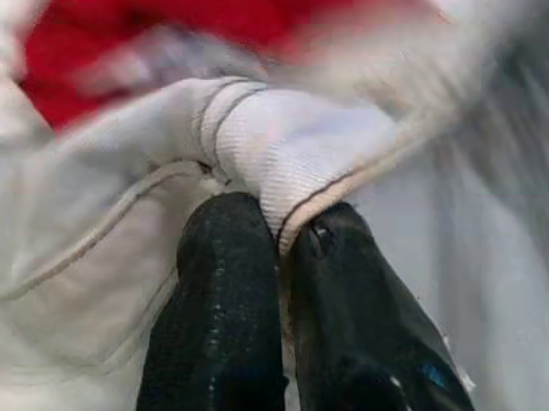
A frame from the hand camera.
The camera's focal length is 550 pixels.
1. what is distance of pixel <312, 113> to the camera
The range from the camera to pixel <312, 113> is 9.4 cm.
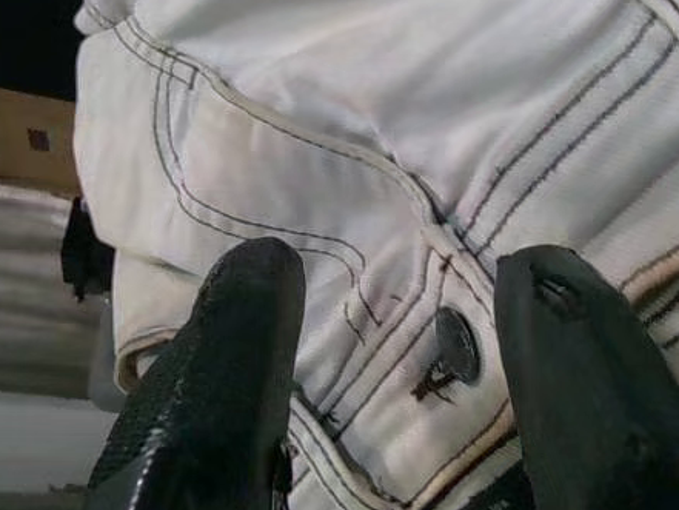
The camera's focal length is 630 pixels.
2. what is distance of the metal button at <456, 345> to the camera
The range from the camera to the metal button at <456, 345> is 14.3 cm.
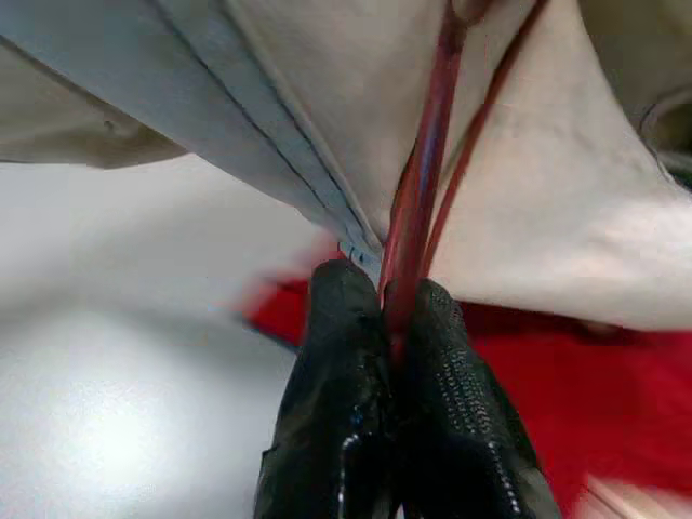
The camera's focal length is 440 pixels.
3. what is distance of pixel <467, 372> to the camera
The range from the camera to pixel <467, 372> is 6.2 cm.
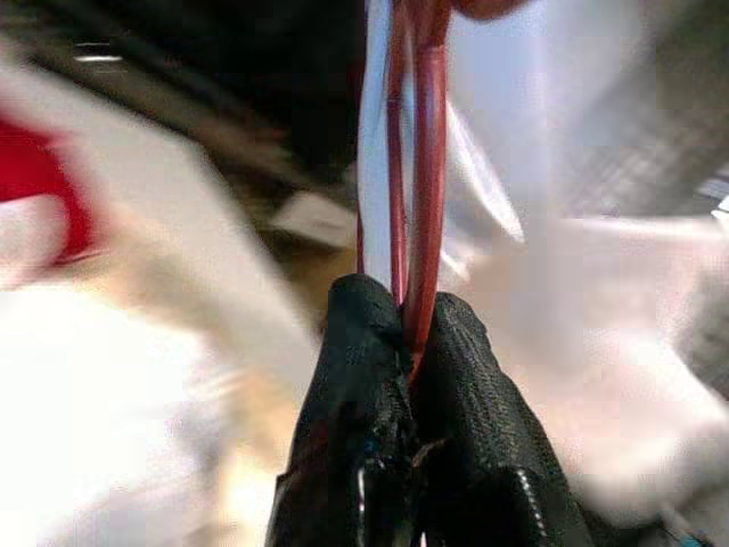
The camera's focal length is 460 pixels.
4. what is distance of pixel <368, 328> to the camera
The range from the camera to pixel <368, 328> is 7.1 cm.
